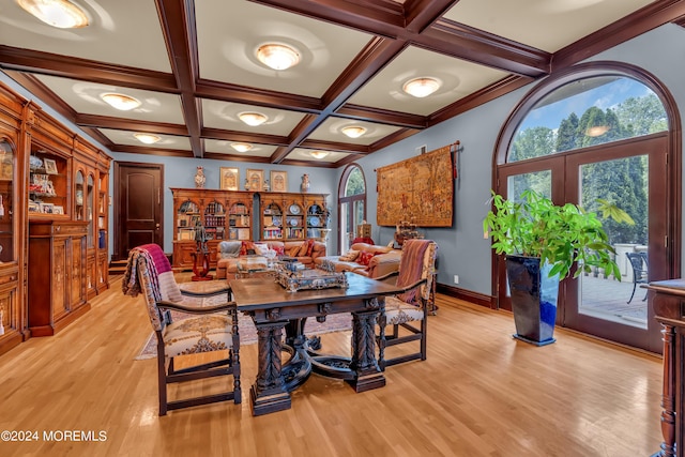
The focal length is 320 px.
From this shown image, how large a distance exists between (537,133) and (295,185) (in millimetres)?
6691

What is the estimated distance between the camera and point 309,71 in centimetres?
392

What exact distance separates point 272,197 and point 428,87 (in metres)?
5.81

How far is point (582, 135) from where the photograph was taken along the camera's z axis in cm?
356

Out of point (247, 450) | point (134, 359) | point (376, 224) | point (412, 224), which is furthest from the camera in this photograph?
point (376, 224)

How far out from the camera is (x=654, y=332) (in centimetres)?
288

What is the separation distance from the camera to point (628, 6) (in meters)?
2.79

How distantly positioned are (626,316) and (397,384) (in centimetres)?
251

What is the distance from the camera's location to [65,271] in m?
3.84

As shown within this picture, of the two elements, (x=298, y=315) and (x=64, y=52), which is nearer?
(x=298, y=315)

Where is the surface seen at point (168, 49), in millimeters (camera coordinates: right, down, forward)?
(-1716, -1764, 3143)

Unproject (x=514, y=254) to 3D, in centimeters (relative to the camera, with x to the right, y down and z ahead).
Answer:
(187, 28, 347)

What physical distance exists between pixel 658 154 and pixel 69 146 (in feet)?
21.7

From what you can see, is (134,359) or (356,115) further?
(356,115)

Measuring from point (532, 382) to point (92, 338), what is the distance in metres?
4.19

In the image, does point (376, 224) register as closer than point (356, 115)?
No

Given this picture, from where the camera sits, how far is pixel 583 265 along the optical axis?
295 cm

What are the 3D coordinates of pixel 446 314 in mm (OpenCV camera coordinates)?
(1398, 1147, 4266)

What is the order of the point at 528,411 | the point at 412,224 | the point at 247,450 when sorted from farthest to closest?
the point at 412,224 → the point at 528,411 → the point at 247,450

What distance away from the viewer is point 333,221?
388 inches

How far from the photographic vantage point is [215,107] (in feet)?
16.8

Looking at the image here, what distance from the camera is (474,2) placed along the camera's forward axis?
2701 millimetres

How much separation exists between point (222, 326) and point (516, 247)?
2.98 metres
